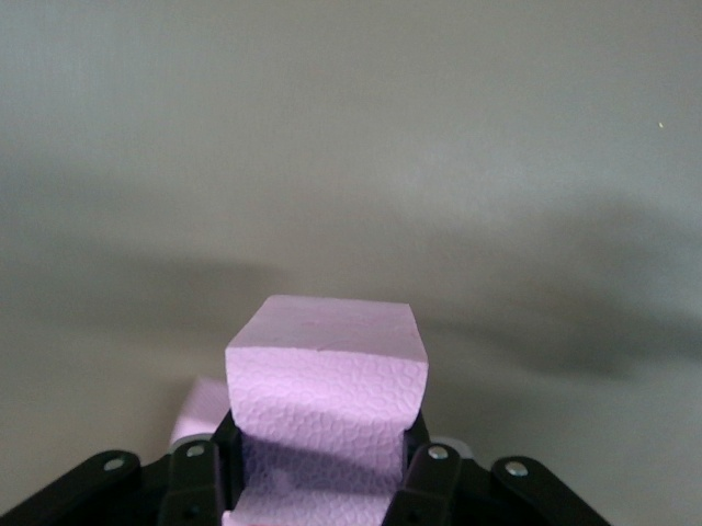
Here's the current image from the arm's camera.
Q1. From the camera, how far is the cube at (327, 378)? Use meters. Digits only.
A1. 0.123

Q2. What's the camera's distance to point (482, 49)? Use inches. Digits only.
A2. 11.9

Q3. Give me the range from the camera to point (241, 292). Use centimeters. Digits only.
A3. 31.0

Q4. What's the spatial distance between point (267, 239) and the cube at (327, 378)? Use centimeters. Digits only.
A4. 19.8

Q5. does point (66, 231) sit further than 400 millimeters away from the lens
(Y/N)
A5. N.

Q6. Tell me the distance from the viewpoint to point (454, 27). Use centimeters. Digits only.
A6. 29.8

